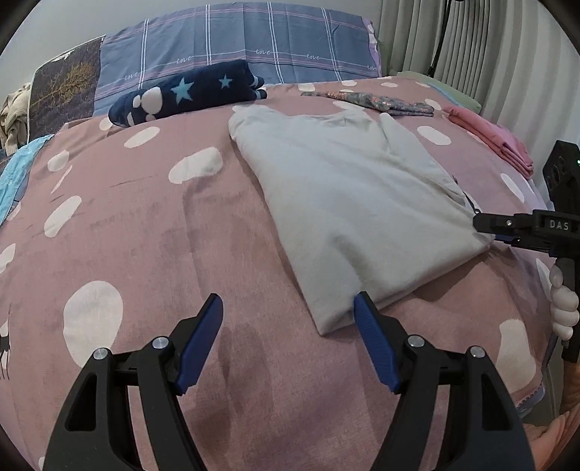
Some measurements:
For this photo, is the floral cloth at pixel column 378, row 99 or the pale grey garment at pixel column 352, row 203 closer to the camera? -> The pale grey garment.
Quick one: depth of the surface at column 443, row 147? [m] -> 0.31 metres.
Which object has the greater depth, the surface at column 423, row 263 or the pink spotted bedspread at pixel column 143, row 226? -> The pink spotted bedspread at pixel column 143, row 226.
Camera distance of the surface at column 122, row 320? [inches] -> 4 inches.
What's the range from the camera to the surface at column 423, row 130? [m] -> 0.35 metres.
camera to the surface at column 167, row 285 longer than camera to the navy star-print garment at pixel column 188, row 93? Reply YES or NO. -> NO.
